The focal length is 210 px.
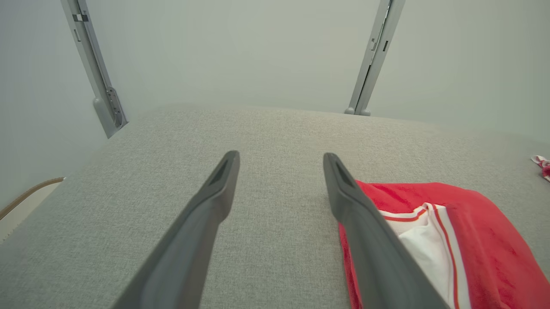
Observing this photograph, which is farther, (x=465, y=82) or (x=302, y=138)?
(x=465, y=82)

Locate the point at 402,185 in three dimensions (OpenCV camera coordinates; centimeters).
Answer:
(16.4, 4.9, 26.7)

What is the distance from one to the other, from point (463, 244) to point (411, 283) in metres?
0.22

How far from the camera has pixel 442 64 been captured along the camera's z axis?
747mm

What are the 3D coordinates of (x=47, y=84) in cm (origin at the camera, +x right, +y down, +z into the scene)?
(-61.9, -17.0, 53.4)

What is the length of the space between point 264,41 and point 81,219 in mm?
703

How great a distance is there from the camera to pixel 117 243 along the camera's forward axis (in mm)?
214

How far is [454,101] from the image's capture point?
826 mm

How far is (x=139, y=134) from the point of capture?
37.9cm

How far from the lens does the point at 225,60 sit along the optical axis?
2.543ft

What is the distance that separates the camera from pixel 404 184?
0.878 ft

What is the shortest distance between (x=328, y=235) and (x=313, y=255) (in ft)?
0.10

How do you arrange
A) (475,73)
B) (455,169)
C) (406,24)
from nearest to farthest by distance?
(455,169) < (406,24) < (475,73)

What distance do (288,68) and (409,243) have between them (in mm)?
714

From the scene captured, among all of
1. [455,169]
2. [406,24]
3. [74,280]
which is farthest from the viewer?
[406,24]

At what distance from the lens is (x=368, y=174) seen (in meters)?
0.32

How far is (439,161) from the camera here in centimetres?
36.5

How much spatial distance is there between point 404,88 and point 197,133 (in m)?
0.80

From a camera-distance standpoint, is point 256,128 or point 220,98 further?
point 220,98

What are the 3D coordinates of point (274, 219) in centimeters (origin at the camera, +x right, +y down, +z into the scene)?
(-0.1, 8.7, 24.9)

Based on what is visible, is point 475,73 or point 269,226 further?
point 475,73

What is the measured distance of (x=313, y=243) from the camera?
232 mm

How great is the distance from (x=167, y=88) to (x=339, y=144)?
757 millimetres
